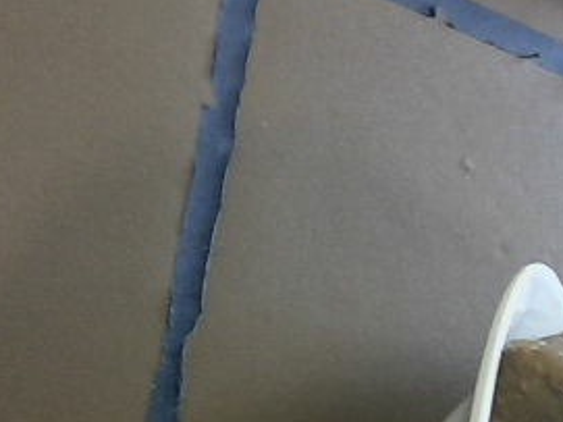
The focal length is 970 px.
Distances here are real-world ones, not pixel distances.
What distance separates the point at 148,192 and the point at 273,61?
4.7 centimetres

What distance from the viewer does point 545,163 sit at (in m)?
0.297

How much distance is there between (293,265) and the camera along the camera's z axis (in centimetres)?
24.9

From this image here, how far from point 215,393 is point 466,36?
0.126 m

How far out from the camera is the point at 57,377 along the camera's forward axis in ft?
0.710

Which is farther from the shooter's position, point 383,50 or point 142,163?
point 383,50

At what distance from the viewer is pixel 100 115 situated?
224 millimetres

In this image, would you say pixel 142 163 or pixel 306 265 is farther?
pixel 306 265

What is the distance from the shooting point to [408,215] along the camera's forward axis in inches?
10.59

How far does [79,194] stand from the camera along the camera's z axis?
0.221 m

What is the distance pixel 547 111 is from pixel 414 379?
0.095 metres

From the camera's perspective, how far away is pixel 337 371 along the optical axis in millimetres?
255

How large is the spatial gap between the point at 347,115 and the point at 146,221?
0.209 ft

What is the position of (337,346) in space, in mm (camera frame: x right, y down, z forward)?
(15, 36, 255)

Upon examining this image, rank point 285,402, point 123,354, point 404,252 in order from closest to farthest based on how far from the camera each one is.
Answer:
point 123,354 < point 285,402 < point 404,252

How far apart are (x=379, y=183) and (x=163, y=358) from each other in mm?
77

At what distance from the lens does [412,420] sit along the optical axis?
267 millimetres

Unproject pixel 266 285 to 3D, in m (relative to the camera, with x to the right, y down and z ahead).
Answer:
(-0.004, 0.019, 0.244)

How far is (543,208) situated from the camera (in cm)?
29.6

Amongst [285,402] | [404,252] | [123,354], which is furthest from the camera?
[404,252]

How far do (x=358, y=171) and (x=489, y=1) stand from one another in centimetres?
6.9

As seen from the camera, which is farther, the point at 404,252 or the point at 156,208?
the point at 404,252

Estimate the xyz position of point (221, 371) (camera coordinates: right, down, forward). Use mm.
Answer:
(-15, 39, 237)
